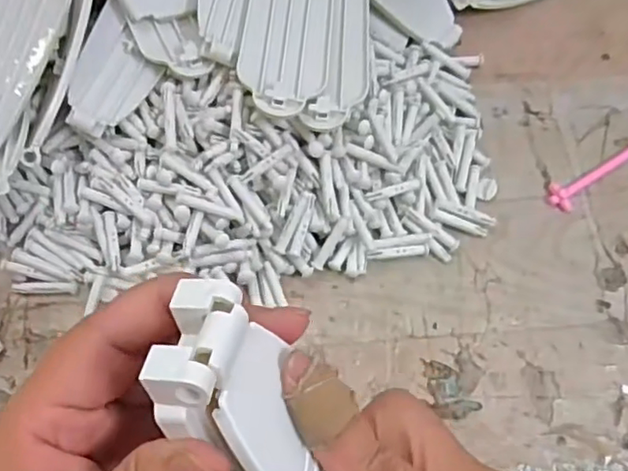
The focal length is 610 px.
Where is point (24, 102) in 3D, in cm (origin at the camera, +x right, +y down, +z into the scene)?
(-17.5, -7.8, 37.1)

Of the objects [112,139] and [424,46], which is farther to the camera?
[424,46]

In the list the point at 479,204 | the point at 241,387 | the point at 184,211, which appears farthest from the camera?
the point at 479,204

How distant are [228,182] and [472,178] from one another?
159mm

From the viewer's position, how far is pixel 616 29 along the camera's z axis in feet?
1.559

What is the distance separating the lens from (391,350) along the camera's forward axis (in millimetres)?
364

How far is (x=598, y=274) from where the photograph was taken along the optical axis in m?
0.392

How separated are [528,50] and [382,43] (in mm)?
112

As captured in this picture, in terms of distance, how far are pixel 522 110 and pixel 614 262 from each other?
0.122m

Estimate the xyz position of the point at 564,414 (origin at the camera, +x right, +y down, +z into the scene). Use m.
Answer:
(0.146, 0.106, 0.353)

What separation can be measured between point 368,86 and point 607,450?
0.841 ft

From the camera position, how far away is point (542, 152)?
428 mm

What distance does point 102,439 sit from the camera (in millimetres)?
171

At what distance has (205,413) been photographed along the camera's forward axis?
14.6 cm

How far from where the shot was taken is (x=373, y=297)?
1.242 feet

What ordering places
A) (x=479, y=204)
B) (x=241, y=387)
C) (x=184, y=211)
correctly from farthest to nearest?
(x=479, y=204) > (x=184, y=211) > (x=241, y=387)

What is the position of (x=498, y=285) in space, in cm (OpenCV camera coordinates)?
(11.4, 3.3, 38.4)

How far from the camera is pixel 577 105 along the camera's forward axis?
0.445 metres

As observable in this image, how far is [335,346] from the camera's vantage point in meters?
0.362

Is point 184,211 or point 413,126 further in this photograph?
point 413,126

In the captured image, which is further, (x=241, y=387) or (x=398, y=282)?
(x=398, y=282)

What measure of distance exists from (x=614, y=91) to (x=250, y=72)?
0.259 metres

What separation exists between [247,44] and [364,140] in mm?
90
